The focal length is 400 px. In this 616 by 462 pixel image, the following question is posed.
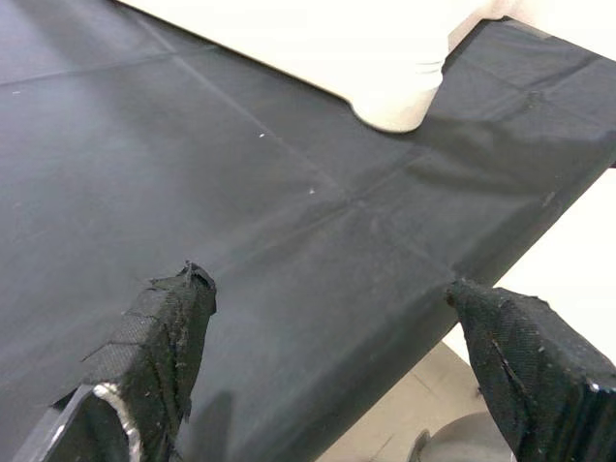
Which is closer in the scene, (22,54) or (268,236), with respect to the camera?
(268,236)

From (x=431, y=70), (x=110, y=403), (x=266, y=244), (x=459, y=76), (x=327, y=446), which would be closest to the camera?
(x=110, y=403)

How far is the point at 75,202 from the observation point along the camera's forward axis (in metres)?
0.211

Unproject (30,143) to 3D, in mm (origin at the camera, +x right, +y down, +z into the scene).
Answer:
(-168, -53, 236)

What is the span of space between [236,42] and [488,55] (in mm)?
270

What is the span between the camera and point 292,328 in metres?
0.184

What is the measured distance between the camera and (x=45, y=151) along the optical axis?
233 millimetres

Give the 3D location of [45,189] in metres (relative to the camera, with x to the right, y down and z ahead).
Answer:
(-0.145, -0.023, 0.214)

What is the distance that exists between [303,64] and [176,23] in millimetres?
130

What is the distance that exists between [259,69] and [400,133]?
130 mm

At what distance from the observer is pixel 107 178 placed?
0.226 m

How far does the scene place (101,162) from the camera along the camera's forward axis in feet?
0.766

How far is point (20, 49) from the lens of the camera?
298 millimetres

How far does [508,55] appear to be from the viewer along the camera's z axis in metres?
0.422

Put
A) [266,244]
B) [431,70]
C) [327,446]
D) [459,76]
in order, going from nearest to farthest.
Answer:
[327,446]
[266,244]
[431,70]
[459,76]

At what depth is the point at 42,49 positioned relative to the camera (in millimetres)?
302

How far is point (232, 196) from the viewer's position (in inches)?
9.11

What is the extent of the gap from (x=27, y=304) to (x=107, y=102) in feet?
0.521

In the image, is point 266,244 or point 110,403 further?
point 266,244

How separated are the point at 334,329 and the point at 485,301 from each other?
10.6 centimetres

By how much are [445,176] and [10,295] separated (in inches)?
10.10

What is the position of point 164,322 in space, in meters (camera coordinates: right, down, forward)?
(-0.028, 0.018, 0.075)

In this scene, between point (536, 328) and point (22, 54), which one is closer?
point (536, 328)
